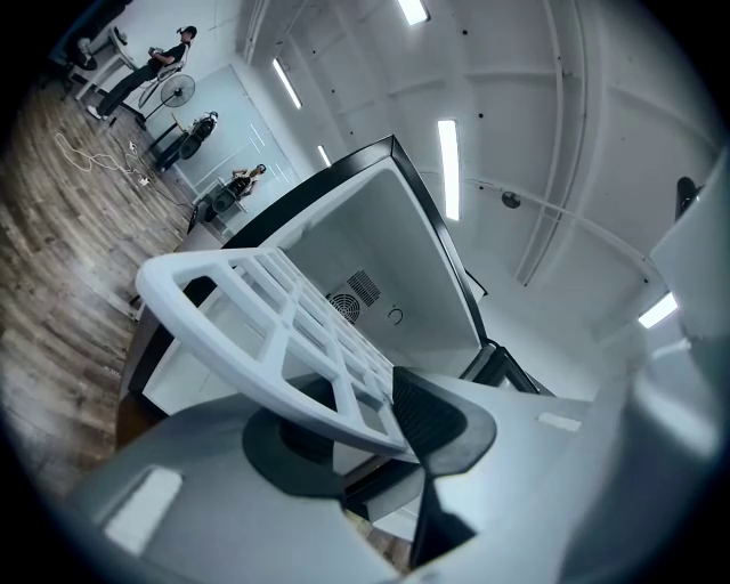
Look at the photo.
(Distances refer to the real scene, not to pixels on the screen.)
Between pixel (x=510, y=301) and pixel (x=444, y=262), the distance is 284 cm.
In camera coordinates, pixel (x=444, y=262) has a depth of 21 cm.
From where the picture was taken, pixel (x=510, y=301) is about 216 cm away.
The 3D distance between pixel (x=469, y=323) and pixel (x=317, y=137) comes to 464 cm.
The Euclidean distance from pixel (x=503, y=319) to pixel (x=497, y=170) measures 204 cm.
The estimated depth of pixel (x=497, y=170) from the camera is 162 cm.
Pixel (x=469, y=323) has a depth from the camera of 27 cm.
